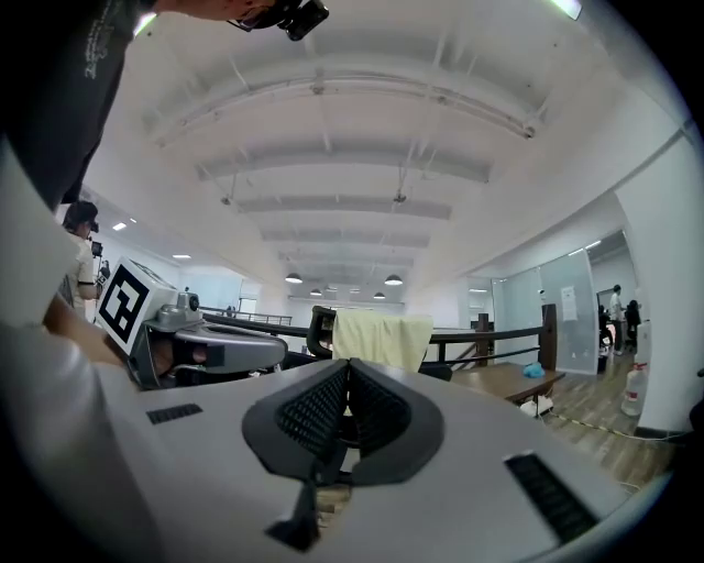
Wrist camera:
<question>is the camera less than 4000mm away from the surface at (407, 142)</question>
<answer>Yes</answer>
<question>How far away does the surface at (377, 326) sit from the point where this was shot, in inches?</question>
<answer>Approximately 12in.</answer>
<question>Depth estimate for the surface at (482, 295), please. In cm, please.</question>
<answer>Estimated at 391cm.</answer>
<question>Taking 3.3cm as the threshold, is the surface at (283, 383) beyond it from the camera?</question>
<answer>Yes</answer>
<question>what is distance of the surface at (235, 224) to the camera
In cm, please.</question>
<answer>Roughly 408cm from the viewpoint.</answer>
